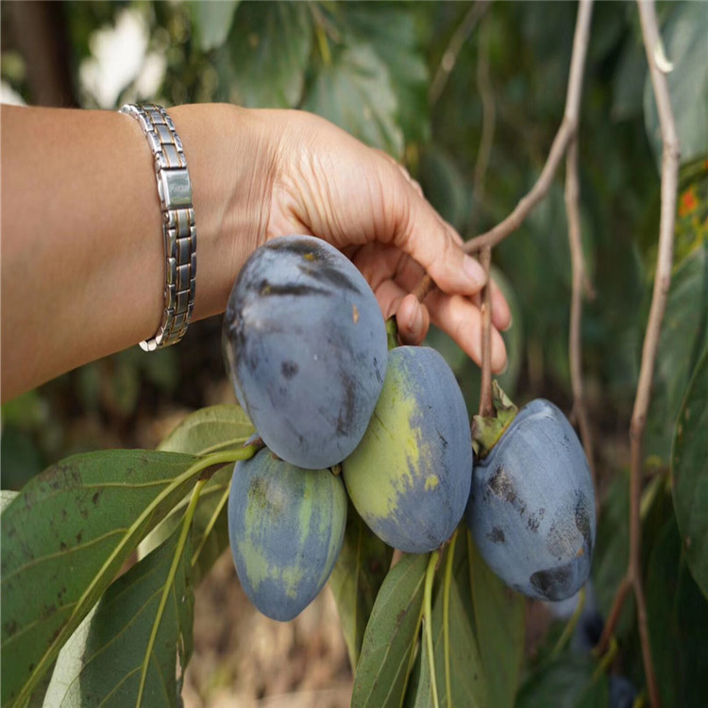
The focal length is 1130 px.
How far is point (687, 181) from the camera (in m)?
0.42
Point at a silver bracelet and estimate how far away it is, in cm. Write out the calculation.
Position in the image: (171, 223)
Edges: (160, 106), (180, 338)
Size in the image = √((180 - 160)² + (338 - 106)²) = 233 px
True size ≈ 6.6 cm
Depth = focal length · true size / size in the image = 1130 · 6.6 / 233 = 32.0 cm
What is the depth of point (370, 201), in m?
0.37
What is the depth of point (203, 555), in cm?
34.3
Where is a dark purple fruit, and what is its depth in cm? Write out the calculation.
Position in the image: (305, 349)
Edges: (290, 236), (320, 466)
Size in the image = √((320 - 290)² + (466 - 236)²) = 232 px
True size ≈ 5.5 cm
Depth = focal length · true size / size in the image = 1130 · 5.5 / 232 = 26.8 cm
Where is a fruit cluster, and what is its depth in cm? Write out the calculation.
Position in the image: (379, 443)
Edges: (224, 335), (581, 584)
Size in the image = √((581 - 224)² + (584 - 335)²) = 435 px
True size ≈ 10.9 cm
Depth = focal length · true size / size in the image = 1130 · 10.9 / 435 = 28.3 cm
